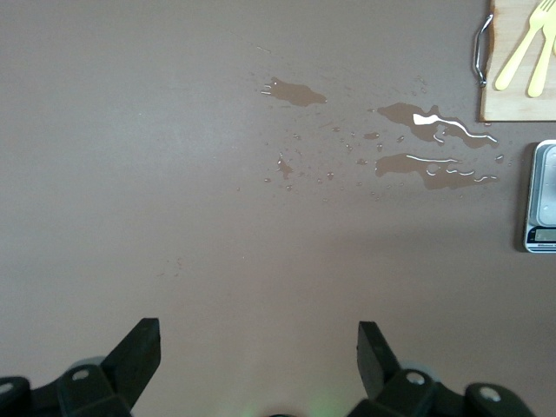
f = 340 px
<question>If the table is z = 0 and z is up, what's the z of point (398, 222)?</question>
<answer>0.00 meters.</answer>
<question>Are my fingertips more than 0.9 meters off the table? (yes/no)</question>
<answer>No.</answer>
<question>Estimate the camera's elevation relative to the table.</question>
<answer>0.63 meters.</answer>
